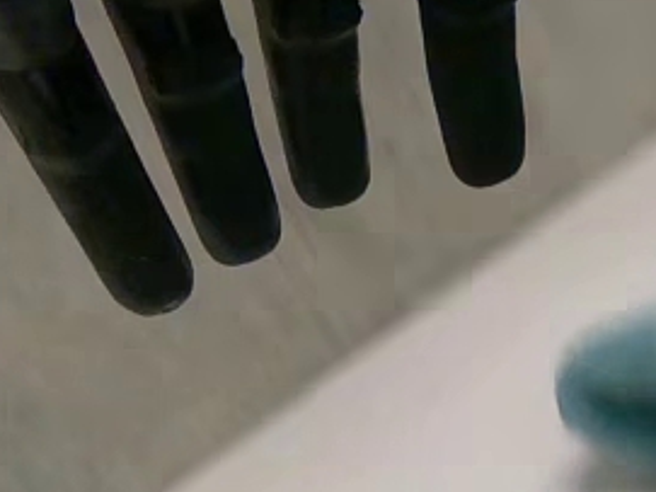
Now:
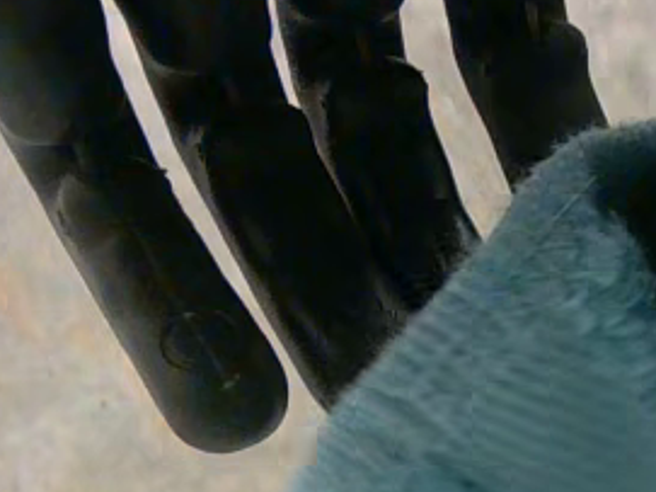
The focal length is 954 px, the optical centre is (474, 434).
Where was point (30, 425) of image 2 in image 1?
out of view
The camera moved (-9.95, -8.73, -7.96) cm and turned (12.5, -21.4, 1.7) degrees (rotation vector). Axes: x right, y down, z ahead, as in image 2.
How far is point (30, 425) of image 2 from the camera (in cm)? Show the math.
Same point in image 1: out of view, so can't triangulate
Depth ≈ 69.8 cm
